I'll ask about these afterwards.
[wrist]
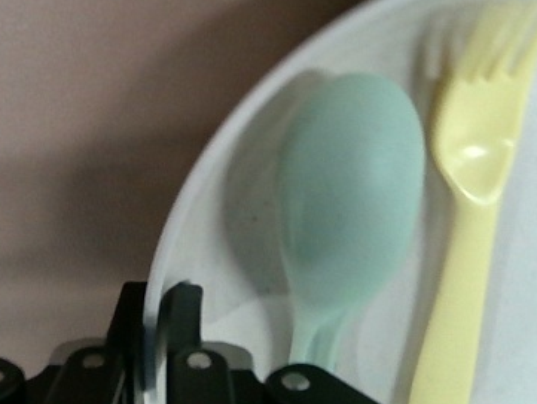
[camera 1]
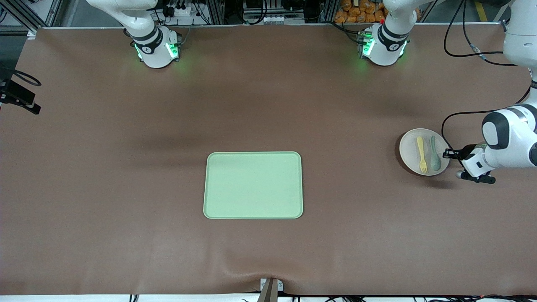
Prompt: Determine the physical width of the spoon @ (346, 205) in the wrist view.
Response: 1.4 inches

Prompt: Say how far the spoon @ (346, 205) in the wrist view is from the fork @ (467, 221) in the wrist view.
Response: 1.8 inches

